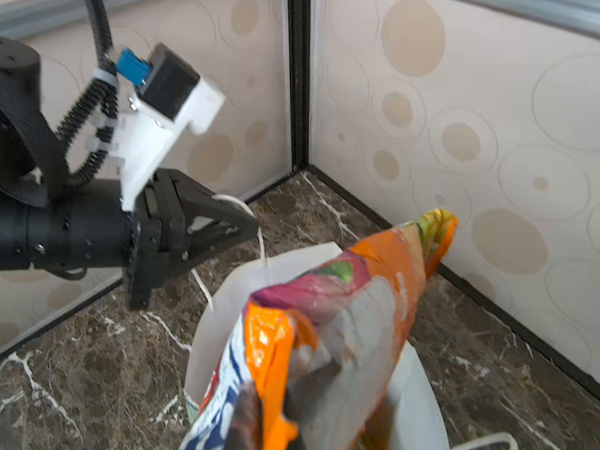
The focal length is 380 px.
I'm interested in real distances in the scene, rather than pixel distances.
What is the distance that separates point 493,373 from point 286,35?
1.996 feet

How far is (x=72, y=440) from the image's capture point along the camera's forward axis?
0.507 m

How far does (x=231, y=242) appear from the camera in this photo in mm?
299

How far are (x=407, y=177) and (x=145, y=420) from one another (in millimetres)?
545

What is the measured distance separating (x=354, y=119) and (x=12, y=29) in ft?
1.756

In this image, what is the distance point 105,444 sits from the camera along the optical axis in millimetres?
506

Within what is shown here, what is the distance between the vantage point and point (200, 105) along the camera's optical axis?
221 millimetres

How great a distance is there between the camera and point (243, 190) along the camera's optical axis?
840mm

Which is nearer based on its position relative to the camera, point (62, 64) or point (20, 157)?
point (20, 157)

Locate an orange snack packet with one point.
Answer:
(367, 303)

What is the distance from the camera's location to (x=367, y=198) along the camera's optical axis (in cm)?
79.3

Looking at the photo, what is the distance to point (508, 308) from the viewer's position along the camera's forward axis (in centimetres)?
66.0

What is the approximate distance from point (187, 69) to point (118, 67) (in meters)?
0.040

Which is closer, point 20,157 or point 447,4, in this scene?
point 20,157

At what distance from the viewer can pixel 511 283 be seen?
2.074 ft

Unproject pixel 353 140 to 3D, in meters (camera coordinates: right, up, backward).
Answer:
(0.101, 0.156, -0.742)

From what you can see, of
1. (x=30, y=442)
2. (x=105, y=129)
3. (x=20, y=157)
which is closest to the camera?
(x=20, y=157)

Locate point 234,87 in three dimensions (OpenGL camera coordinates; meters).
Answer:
(-0.120, 0.236, -0.664)
